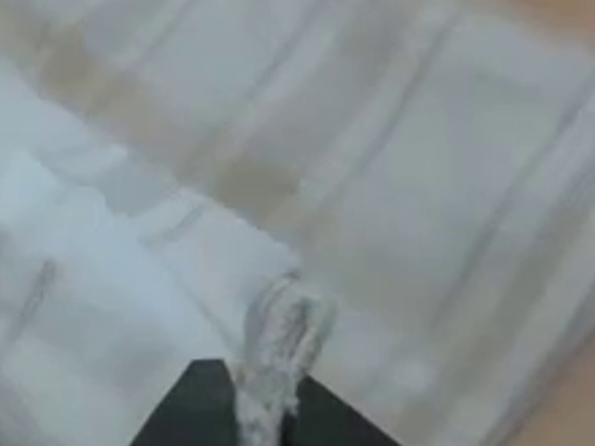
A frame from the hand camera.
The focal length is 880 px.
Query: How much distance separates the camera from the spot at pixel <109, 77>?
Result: Its depth is about 0.262 m.
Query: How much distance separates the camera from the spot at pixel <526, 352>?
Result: Its depth is about 0.200 m.
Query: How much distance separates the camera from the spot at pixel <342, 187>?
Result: Its depth is about 0.227 m.
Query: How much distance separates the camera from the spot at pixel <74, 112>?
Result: Its depth is about 0.254 m.
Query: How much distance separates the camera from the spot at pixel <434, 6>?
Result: Its depth is about 0.244 m.
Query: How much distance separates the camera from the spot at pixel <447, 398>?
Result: Its depth is about 0.198 m.
